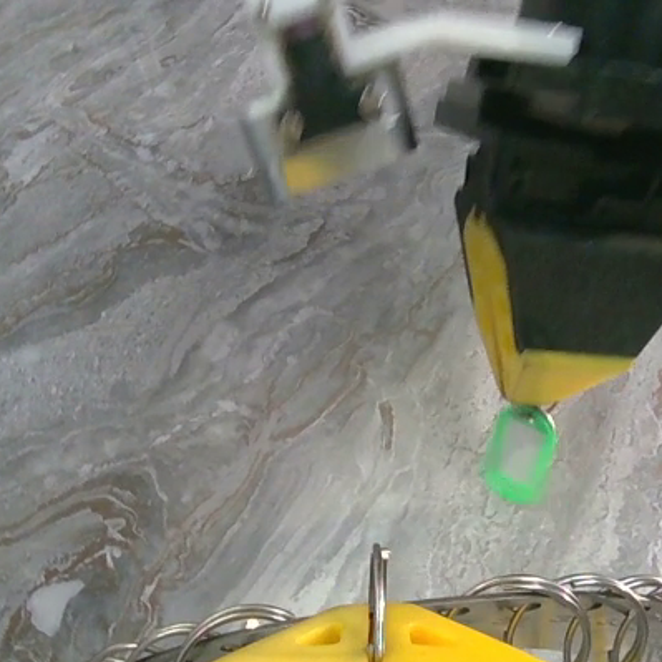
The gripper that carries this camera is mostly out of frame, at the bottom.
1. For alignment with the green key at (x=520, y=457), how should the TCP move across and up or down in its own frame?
5.4 centimeters to the right, 4.7 centimeters down
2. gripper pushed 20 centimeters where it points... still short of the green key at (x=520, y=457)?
no
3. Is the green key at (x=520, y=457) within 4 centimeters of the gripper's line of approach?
no
